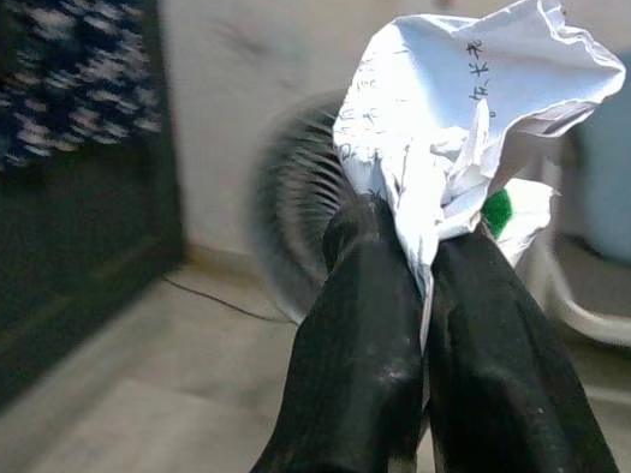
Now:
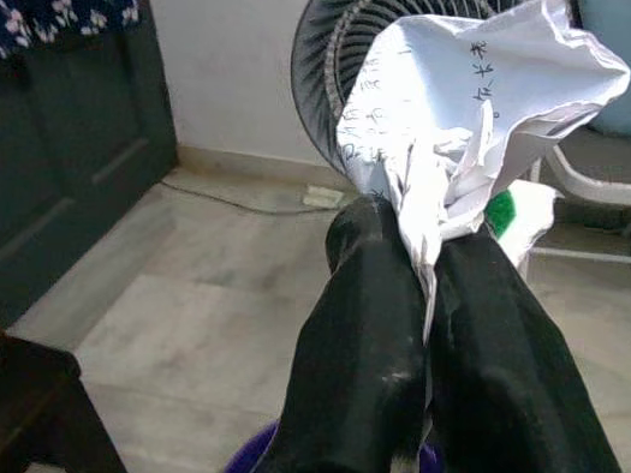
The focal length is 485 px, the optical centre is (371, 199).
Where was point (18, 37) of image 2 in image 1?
[34, 148]
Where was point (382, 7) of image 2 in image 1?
hidden
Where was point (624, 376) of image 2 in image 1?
out of view
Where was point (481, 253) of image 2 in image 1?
on the gripper
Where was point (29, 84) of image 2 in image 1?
[42, 188]
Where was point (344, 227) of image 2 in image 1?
on the gripper
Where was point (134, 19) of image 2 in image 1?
[149, 129]
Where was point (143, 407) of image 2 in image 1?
out of view
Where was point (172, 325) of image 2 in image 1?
[145, 442]
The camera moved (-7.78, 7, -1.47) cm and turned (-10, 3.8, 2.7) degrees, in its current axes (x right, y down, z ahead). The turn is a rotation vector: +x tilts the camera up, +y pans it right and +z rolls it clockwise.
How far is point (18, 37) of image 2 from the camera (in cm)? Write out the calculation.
Match in image 1: (34, 148)
Lens distortion: small
With the camera's turn undone = (34, 148) rotated by (10, -3.8, -2.7) degrees = (-33, 73)
Shift in x = -33 - 18 = -51 px
Pixels from centre = -33 - 371 = -404 px
Depth = (focal length * move right - pixels from centre * move ahead) / shift = (485 * (-7.78) - (-404) * (-1.47)) / (-51) = (-3773.3 - 593.88) / (-51) = -4367.18 / (-51) = 85.6 cm
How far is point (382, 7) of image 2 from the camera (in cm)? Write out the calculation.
Match in image 1: hidden, so can't triangulate
Estimated depth ~ 46.7 cm
